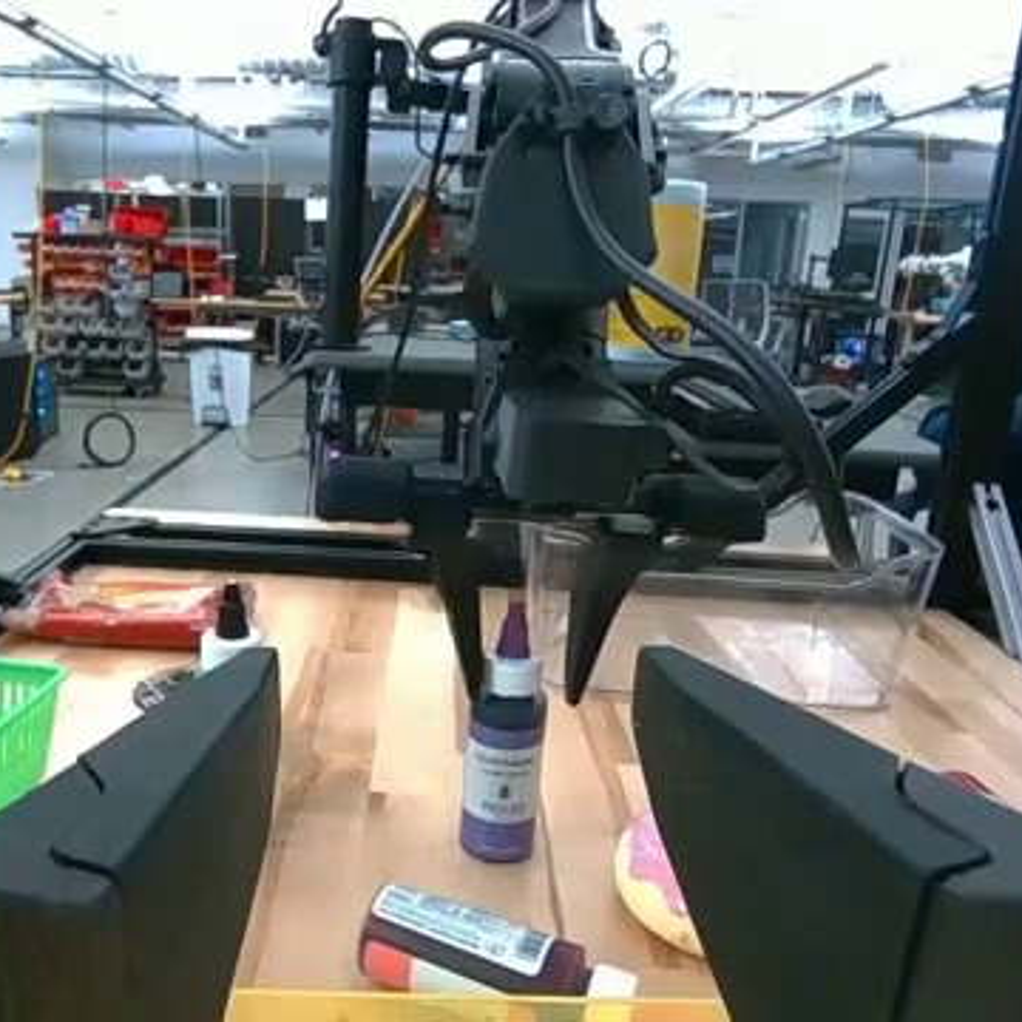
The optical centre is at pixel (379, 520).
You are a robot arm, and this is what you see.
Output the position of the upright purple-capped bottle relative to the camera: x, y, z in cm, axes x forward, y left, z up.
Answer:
39.9, -5.2, -10.7
